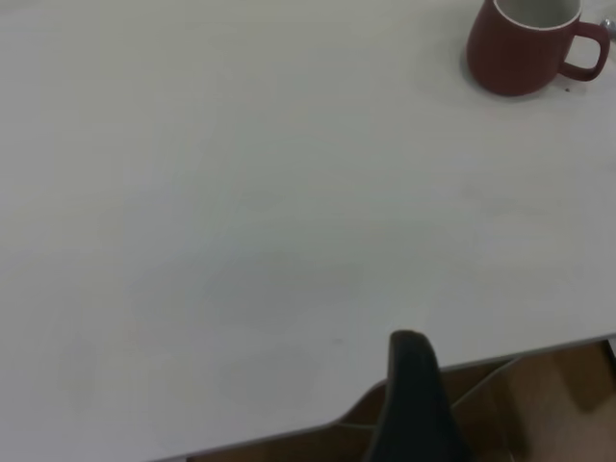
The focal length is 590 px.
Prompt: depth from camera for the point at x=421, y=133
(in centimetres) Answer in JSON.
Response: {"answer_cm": 55.1}

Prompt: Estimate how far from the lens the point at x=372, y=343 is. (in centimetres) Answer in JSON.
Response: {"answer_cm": 46.5}

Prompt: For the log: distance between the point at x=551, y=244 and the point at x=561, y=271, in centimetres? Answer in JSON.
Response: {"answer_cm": 2.5}

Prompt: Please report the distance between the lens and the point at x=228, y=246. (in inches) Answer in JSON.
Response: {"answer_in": 19.7}

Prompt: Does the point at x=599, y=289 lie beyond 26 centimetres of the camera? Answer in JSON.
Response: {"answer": true}

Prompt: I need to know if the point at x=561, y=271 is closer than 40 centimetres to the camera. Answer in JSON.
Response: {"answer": false}

